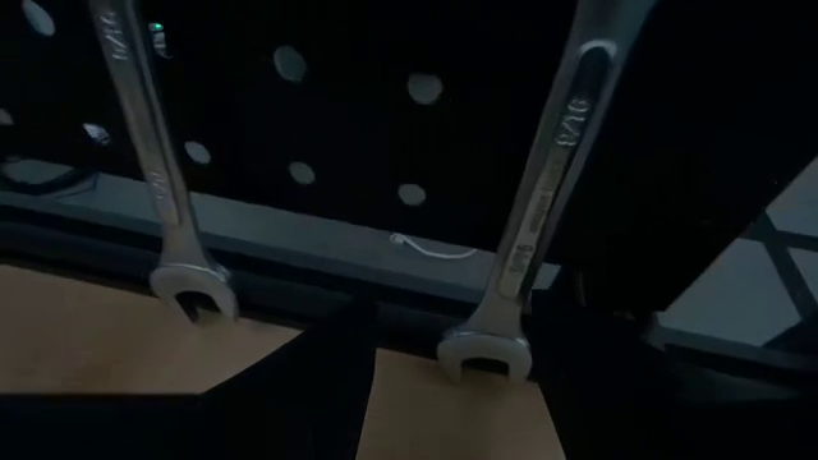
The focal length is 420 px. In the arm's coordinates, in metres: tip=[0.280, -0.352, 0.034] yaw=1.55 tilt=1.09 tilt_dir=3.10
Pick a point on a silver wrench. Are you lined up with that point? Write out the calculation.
Silver wrench: at (609, 19)
Spot straight below the gripper: (441, 347)
Error right in the picture: about 0.021 m
Error up in the picture: about 0.015 m
Picture right, in the arm's axes = (cos(yaw), sin(yaw)) = (cos(1.55), sin(1.55)) = (0.021, 1.000)
Picture up, in the arm's axes = (-sin(yaw), cos(yaw)) = (-1.000, 0.021)
Move = error right * picture right + error up * picture up = 0.021 * (0.021, 1.000) + 0.015 * (-1.000, 0.021) = (-0.015, 0.021) m
Goal = tip + move = (0.280, -0.352) + (-0.015, 0.021) = (0.265, -0.331) m
Length of the move = sqrt((-0.015)^2 + 0.021^2) = 0.026 m
Lined up (within 0.02 m)? 0.026 >= 0.02, so no
